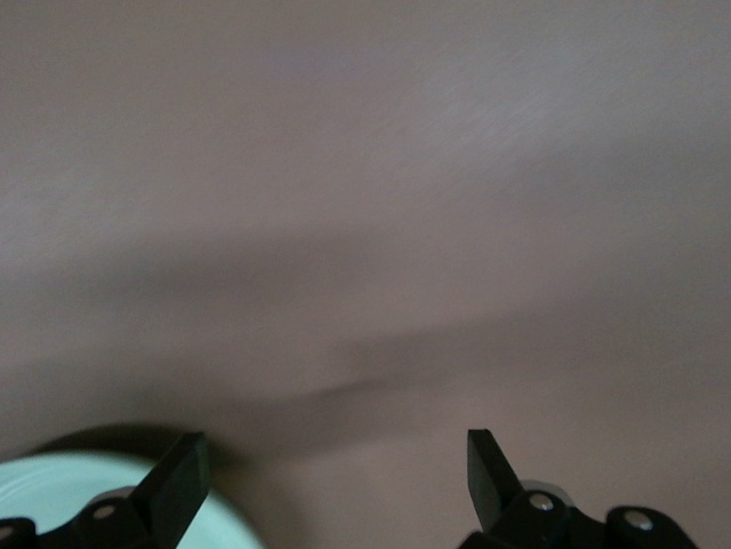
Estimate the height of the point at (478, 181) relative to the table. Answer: It's 0 millimetres up.
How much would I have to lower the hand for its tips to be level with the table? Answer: The drop is 68 millimetres.
